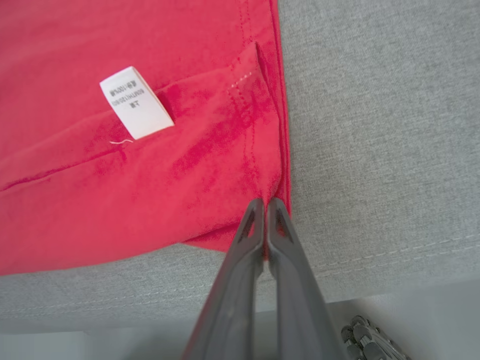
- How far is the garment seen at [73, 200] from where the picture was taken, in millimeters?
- approximately 143 millimeters
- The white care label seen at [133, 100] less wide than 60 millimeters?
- yes
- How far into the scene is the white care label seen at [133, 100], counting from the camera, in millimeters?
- approximately 117 millimeters
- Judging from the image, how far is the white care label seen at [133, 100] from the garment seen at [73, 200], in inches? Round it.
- approximately 3 inches
